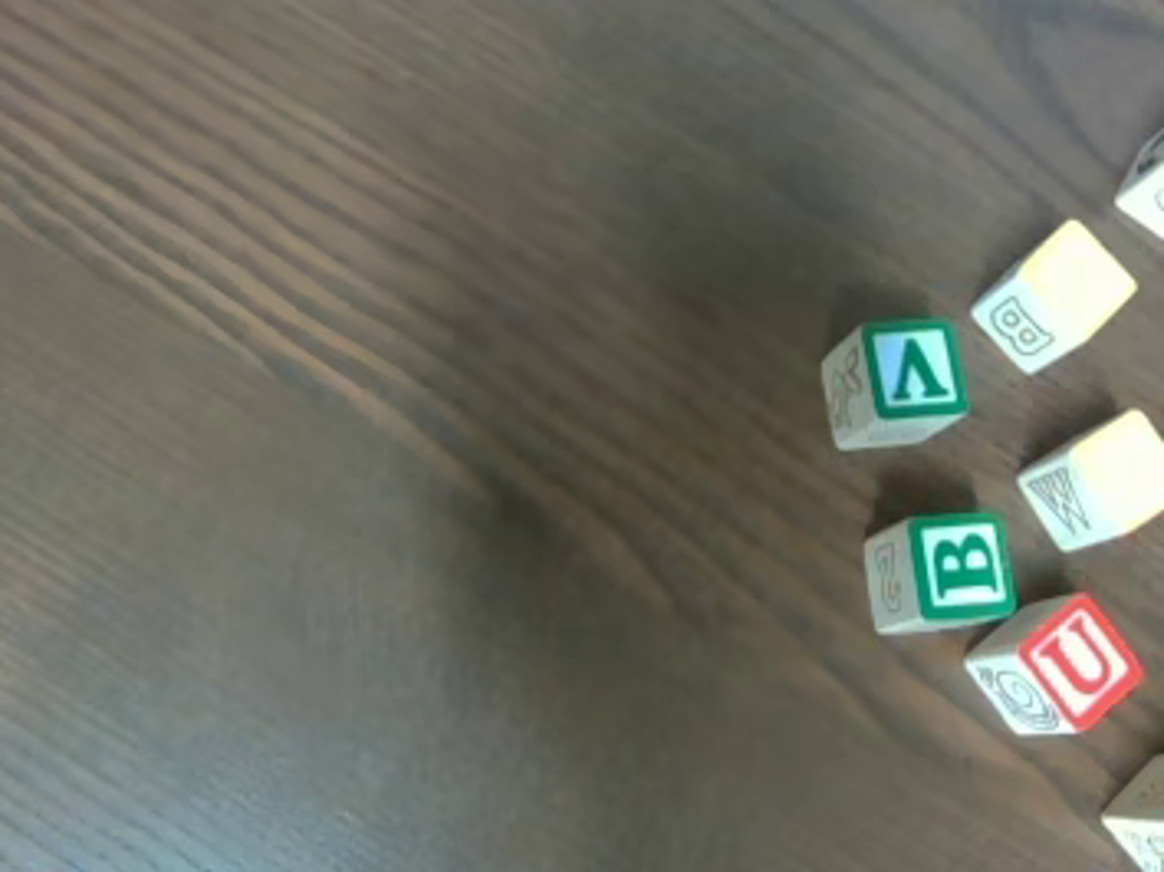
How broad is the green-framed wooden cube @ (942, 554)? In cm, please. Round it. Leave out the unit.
4

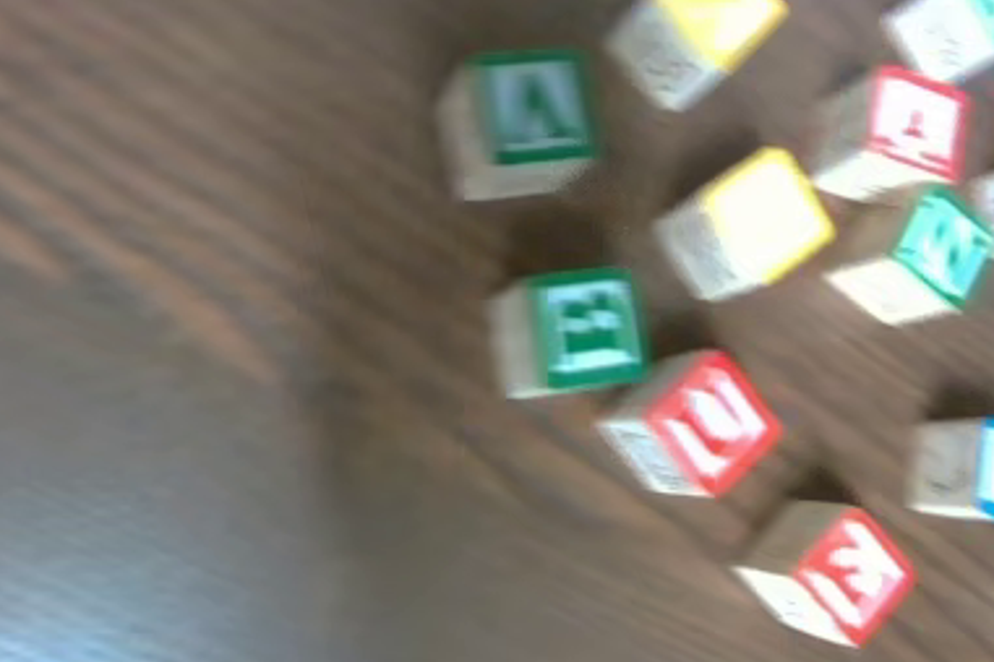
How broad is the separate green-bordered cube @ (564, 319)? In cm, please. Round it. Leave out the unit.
4

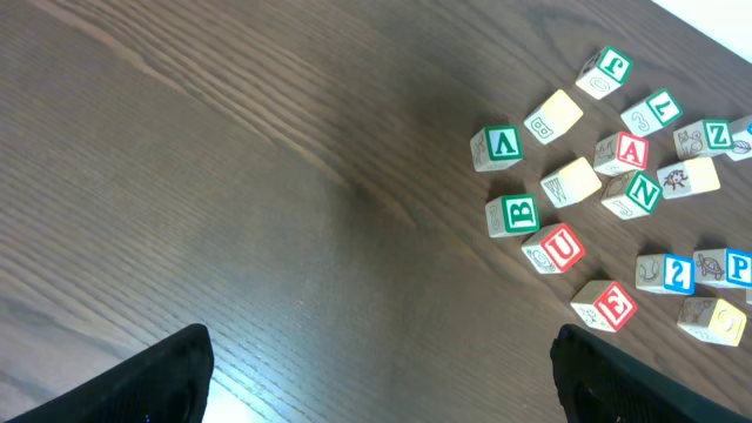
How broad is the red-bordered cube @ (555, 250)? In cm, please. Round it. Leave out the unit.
4

